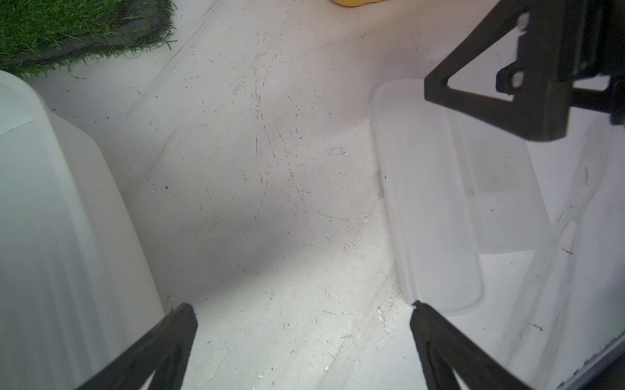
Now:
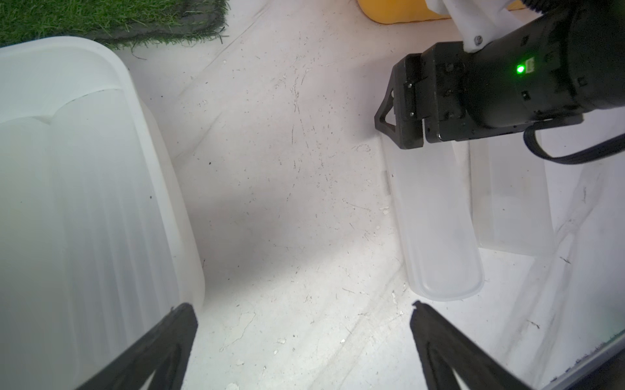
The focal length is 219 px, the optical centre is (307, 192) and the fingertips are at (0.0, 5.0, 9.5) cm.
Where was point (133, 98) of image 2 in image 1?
[49, 130]
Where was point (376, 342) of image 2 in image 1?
[363, 365]
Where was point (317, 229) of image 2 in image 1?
[290, 248]
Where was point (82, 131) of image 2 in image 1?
[13, 171]
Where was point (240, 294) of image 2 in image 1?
[210, 329]
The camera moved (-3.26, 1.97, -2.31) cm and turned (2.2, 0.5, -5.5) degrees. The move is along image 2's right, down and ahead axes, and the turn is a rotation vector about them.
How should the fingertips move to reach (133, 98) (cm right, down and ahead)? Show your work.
Match in image 1: (49, 130)
Lens distortion: small
Corrected for the turn = (49, 130) rotated by (-2.2, -0.5, 5.5) degrees = (54, 114)
Shift in x = 54 − 133 = -79 px
Pixels from centre = 54 − 307 = -253 px
Depth = (focal length × move right − pixels from centre × move ahead) ÷ shift = (219 × (-3.26) − (-253) × (-2.31)) ÷ (-79) = (-713.94 − 584.43) ÷ (-79) = -1298.37 ÷ (-79) = 16.4 cm
Right of the camera ≈ -13.0 cm
Down from the camera ≈ -6.6 cm
Offset = (right, down, depth) − fingertips = (-13.0, -6.6, 16.4) − (0.0, 5.0, 9.5) = (-13.0, -11.6, 6.9) cm
Between the fingers? no
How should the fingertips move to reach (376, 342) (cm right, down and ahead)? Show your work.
Match in image 1: (363, 365)
Lens distortion: small
Corrected for the turn = (363, 365) rotated by (-2.2, -0.5, 5.5) degrees = (345, 383)
Shift in y = 383 − 342 = 41 px
Pixels from centre = 383 − 192 = 191 px
Depth = (focal length × move down − pixels from centre × move ahead) ÷ shift = (219 × 1.97 − 191 × (-2.31)) ÷ 41 = (431.43 − (-441.21)) ÷ 41 = 872.64 ÷ 41 = 21.3 cm
Right of the camera ≈ 6.7 cm
Down from the camera ≈ 13.7 cm
Offset = (right, down, depth) − fingertips = (6.7, 13.7, 21.3) − (0.0, 5.0, 9.5) = (6.7, 8.7, 11.8) cm
Between the fingers? no
